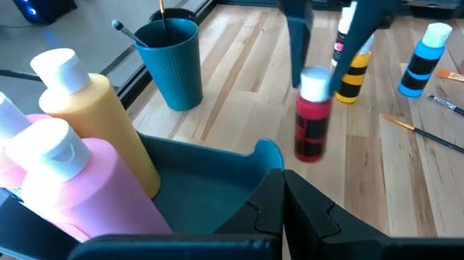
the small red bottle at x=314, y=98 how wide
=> Something like 3.0 cm.
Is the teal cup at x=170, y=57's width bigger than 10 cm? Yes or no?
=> No
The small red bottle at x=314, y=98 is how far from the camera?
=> The small red bottle at x=314, y=98 sits about 22.3 cm away.
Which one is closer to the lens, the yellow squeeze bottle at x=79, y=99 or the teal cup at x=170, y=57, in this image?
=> The yellow squeeze bottle is the nearer one.
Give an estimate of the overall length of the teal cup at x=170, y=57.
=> 11.9 cm end to end.
